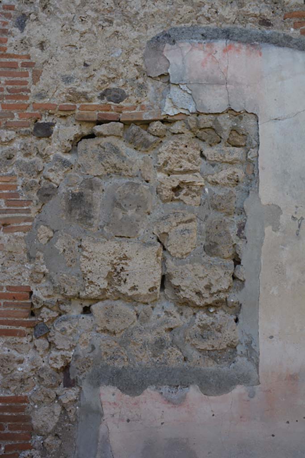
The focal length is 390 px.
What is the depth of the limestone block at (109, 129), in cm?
251.8
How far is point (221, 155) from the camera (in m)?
2.328
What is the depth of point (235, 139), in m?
2.446
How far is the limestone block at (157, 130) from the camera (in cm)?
251.1
